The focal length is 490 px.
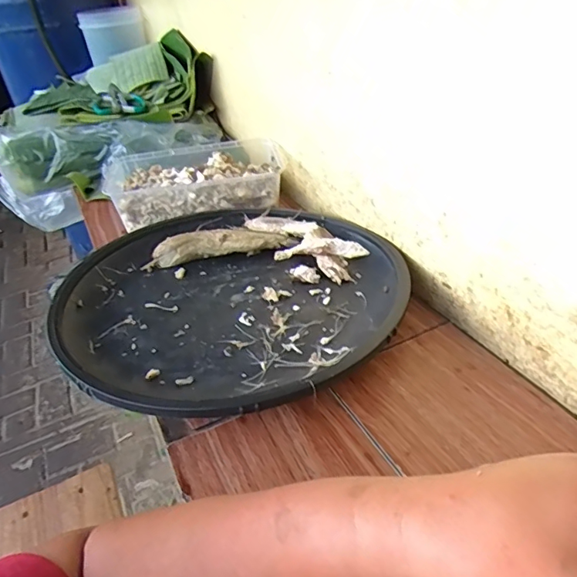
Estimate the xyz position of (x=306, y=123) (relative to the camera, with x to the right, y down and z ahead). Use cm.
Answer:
(2.6, -23.3, 69.4)

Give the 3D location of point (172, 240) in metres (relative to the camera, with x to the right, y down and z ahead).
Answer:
(-0.142, -0.059, 0.601)

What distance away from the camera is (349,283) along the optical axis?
555 mm

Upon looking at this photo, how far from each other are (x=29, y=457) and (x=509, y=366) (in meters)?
1.327

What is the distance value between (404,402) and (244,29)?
631mm

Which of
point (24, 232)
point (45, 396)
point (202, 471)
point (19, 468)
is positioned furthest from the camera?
point (24, 232)

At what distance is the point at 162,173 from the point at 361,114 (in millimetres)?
351

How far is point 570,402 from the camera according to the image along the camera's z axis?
16.24 inches

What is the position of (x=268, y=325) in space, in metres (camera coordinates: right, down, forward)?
(-0.021, 0.038, 0.495)

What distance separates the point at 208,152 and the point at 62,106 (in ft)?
1.213

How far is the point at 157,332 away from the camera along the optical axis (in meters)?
0.502

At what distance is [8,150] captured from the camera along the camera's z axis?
83.2 centimetres

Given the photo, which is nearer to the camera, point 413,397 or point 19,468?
point 413,397

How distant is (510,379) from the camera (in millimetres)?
443

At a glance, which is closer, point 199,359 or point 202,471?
point 202,471

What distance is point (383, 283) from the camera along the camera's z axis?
0.526m

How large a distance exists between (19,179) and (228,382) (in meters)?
0.651

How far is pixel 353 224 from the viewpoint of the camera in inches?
24.96

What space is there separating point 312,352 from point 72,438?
1187 millimetres

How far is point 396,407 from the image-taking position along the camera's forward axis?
434 millimetres

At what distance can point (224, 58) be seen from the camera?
0.906 m

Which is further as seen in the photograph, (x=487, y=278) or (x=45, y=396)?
(x=45, y=396)

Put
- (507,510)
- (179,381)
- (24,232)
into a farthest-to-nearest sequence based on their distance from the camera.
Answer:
(24,232) → (179,381) → (507,510)
